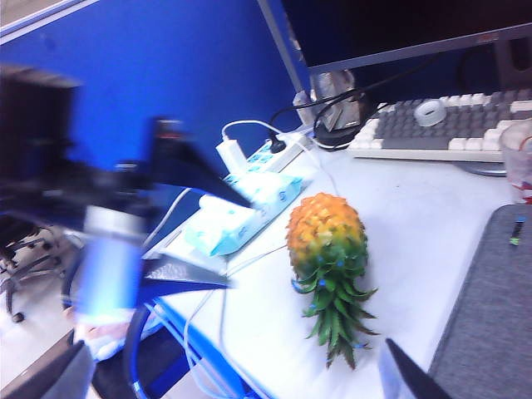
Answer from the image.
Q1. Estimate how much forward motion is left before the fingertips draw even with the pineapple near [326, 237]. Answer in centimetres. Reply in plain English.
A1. Counting only the direction the gripper points, the pineapple near [326, 237] is ahead of the jaw tips by 28.7 centimetres.

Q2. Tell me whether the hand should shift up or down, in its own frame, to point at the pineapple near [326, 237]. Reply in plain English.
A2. In the gripper frame, pointing straight at the pineapple near [326, 237] requires the gripper to move down.

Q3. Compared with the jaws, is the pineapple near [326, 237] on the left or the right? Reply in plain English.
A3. To grasp the pineapple near [326, 237], the jaws have to slide right.

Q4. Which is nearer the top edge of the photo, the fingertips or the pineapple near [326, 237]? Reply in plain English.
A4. The pineapple near [326, 237] is nearer the top of the photo than the fingertips.

